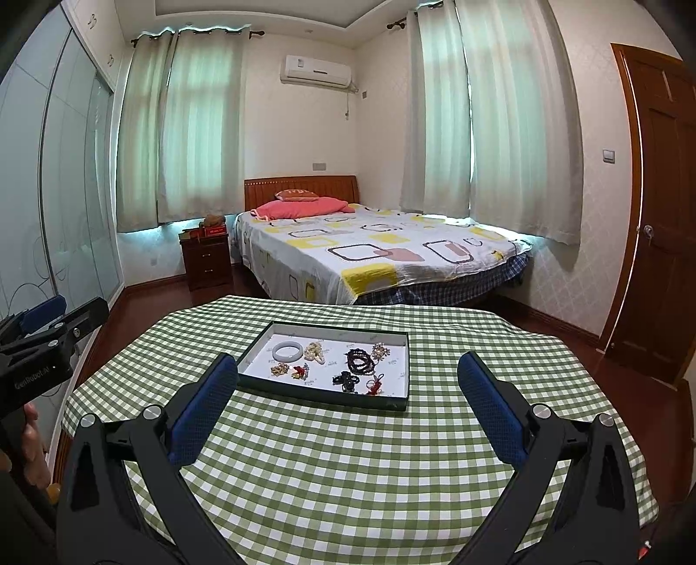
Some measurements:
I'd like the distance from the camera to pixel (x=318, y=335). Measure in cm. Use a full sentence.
Relative to the camera, pixel (x=318, y=335) sits at a depth of 63.3 cm.
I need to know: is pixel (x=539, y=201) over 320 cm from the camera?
no
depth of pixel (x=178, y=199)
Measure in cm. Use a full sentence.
Pixel (x=178, y=199) is at a depth of 211.6 cm.
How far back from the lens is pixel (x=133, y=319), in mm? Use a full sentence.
Relative to the camera, pixel (x=133, y=319) sits at a depth of 1649 mm.
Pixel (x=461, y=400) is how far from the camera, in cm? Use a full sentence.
Seen from the camera, pixel (x=461, y=400) lies at a depth of 42.5 cm.
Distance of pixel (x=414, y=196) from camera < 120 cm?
no
